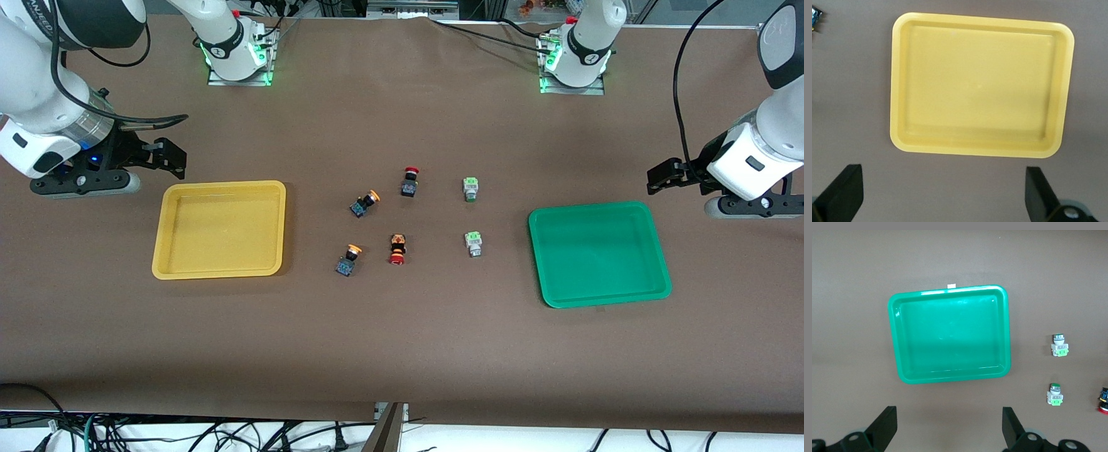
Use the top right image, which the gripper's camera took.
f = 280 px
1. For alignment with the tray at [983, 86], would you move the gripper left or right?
right
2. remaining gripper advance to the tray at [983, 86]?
roughly 381 mm
